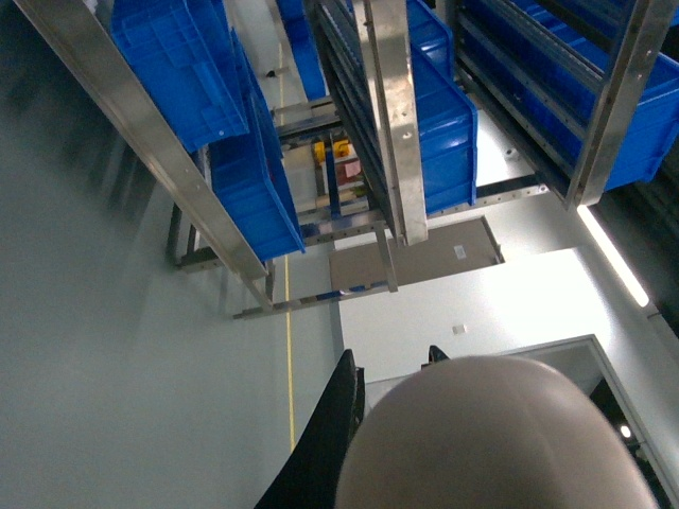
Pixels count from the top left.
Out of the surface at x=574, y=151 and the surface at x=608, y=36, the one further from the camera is the surface at x=574, y=151.
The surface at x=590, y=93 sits 1.176 m from the camera.
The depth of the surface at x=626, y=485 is 0.064 m.
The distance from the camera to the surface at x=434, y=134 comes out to 1.106 m.
